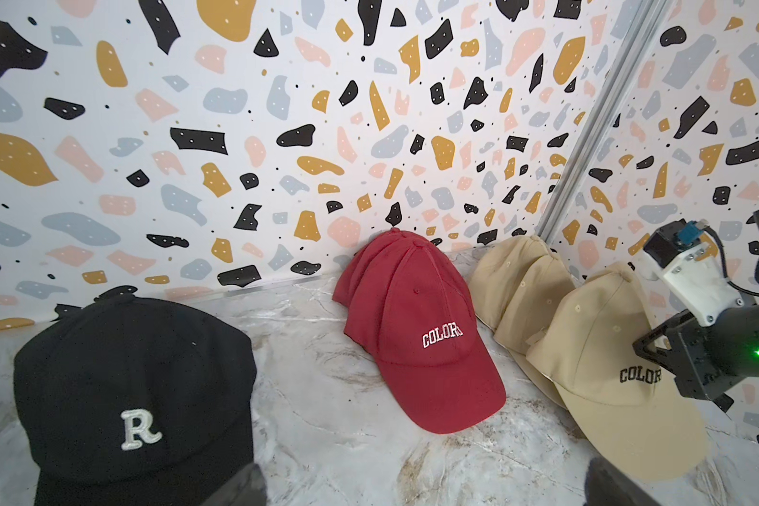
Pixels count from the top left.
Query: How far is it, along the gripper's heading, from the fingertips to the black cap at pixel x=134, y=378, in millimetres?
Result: Approx. 155 millimetres.
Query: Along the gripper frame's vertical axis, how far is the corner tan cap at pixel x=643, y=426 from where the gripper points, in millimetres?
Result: 213 millimetres down.
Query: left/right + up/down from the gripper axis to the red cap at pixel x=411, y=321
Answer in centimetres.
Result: 1.5 centimetres left, then 12.3 centimetres down.
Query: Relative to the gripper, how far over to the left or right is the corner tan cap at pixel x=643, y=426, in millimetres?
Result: 263 millimetres right.
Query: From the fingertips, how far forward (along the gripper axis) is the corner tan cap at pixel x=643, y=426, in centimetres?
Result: Approx. 21.1 centimetres.
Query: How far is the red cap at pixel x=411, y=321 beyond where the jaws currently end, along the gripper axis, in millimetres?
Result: Approx. 287 millimetres.
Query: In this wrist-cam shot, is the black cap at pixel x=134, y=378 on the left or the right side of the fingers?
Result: Left.
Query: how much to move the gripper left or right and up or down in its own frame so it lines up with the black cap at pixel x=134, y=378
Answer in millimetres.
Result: 251 millimetres left, then 97 millimetres down.
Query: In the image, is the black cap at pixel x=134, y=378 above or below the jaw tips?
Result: Above.
